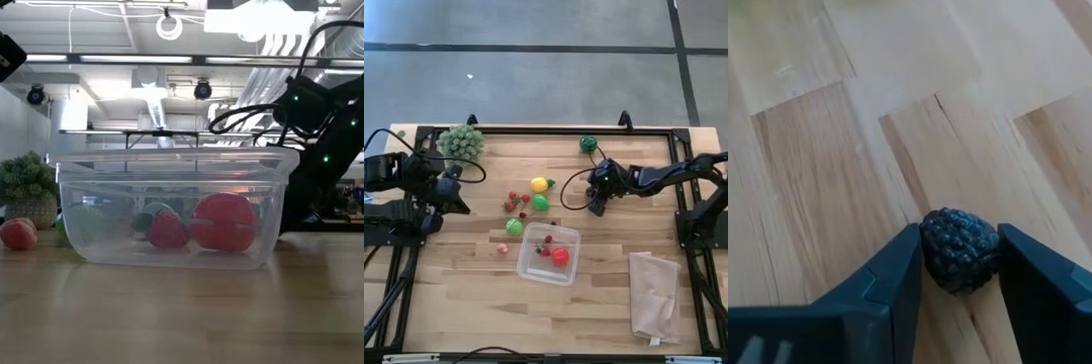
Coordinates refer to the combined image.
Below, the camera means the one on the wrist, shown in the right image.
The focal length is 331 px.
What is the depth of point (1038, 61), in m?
0.134
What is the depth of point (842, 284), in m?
0.067
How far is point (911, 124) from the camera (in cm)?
12.5
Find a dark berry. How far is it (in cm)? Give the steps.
Location: (959, 249)
Edge pixels: (958, 209), (964, 292)
Span in the image = √((964 − 958)² + (292 − 209)²) = 83 px
Actual span ≈ 2.5 cm
Distance = focal length × actual span ÷ span in the image = 331 × 2.5 ÷ 83 = 10.0 cm
